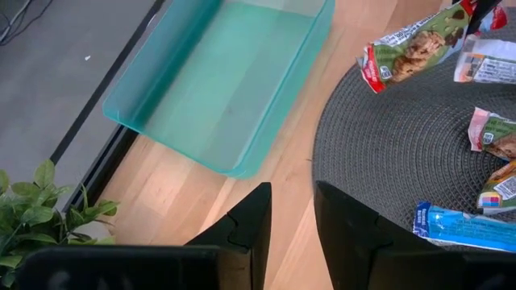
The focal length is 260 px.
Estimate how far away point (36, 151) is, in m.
1.640
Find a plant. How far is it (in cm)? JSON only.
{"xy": [36, 228], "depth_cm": 21.8}
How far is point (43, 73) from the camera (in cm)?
190.3
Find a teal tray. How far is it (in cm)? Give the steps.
Pixel: (203, 95)
Edge pixels: (156, 26), (296, 96)
Span in the image = √((296 − 156)² + (96 − 26)²) = 157 px
Actual span ≈ 19.5 cm
Distance = focal length × actual span ÷ span in the image = 260 × 19.5 ÷ 157 = 32.3 cm
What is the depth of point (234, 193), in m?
0.290
